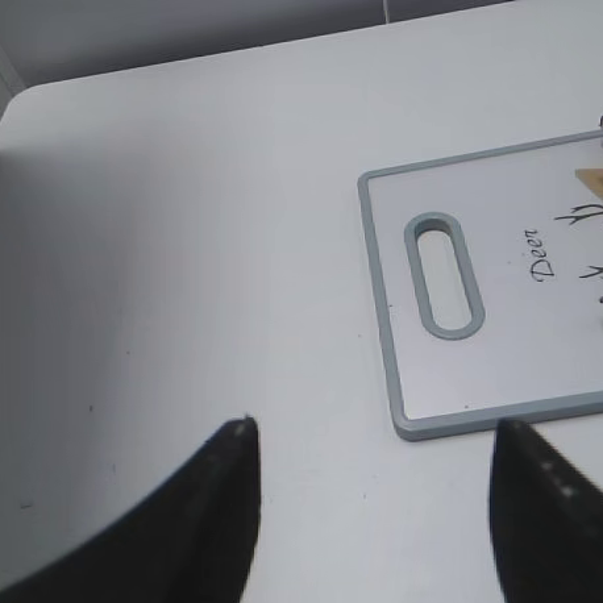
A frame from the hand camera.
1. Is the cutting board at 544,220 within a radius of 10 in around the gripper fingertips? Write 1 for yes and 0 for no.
0
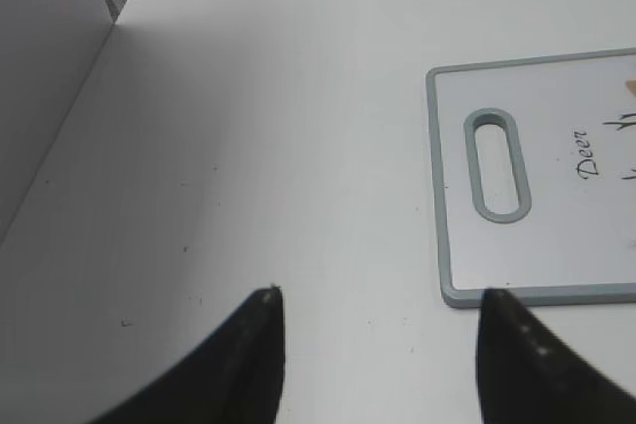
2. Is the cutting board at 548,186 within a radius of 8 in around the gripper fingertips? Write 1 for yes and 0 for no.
0
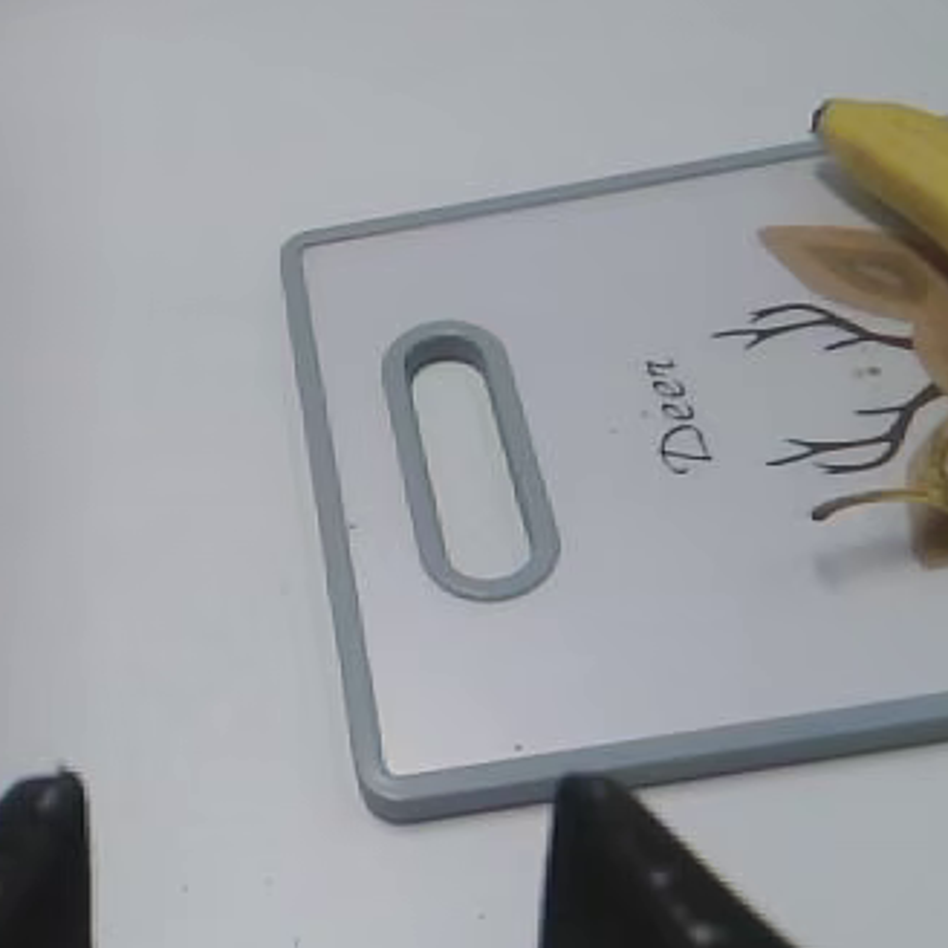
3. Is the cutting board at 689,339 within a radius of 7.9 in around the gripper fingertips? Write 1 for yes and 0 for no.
0
